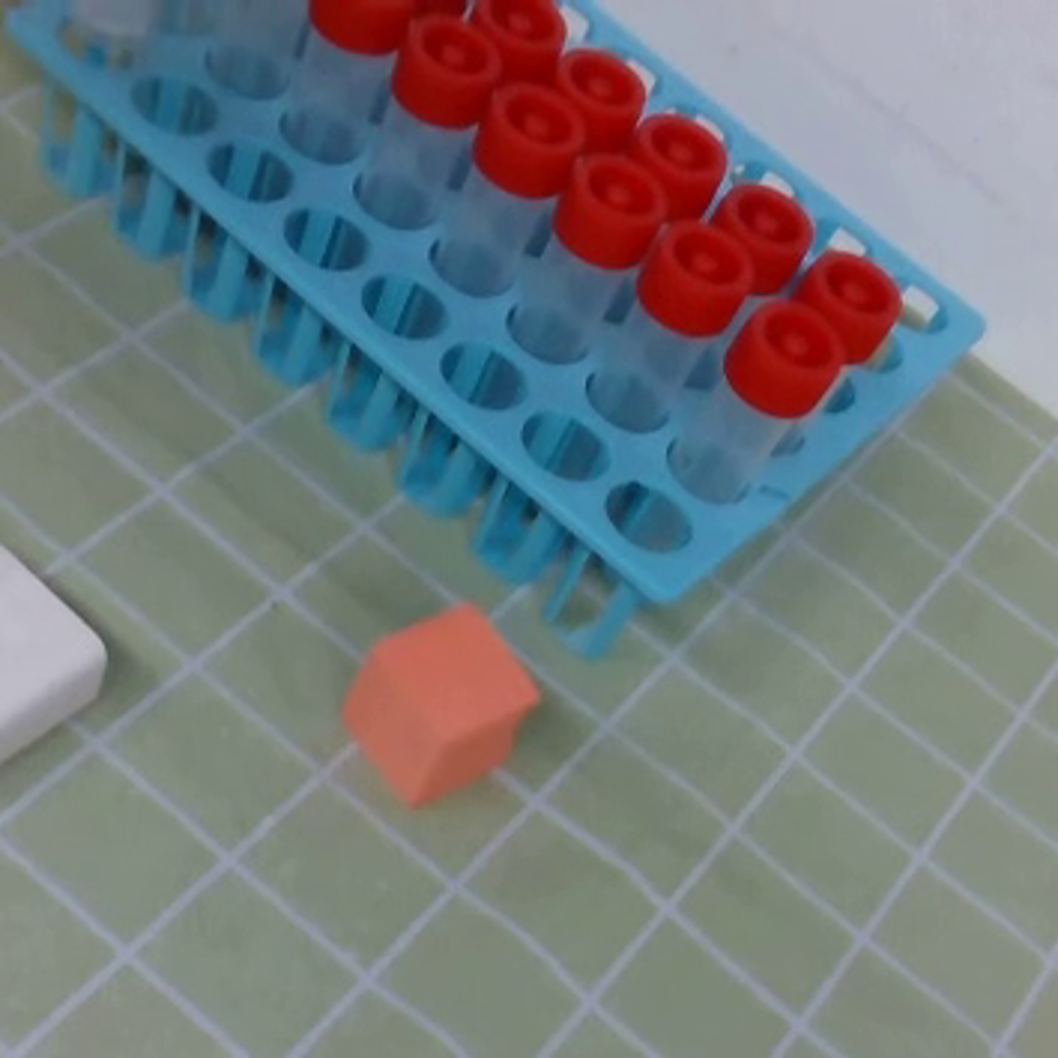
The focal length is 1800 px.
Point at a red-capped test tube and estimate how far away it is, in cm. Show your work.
Position in the image: (446, 76)
Edges: (389, 109), (467, 139)
Apparent size = √((467 - 389)² + (139 - 109)²) = 84 px
Physical size ≈ 2.4 cm
Depth = focal length × physical size / apparent size = 1800 × 2.4 / 84 = 51.4 cm
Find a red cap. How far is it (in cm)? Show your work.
Position in the image: (784, 357)
Edges: (749, 405), (818, 319)
Apparent size = √((818 - 749)² + (405 - 319)²) = 110 px
Physical size ≈ 2.8 cm
Depth = focal length × physical size / apparent size = 1800 × 2.8 / 110 = 45.8 cm
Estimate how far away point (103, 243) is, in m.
0.551
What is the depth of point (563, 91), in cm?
50.0
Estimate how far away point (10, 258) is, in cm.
53.7
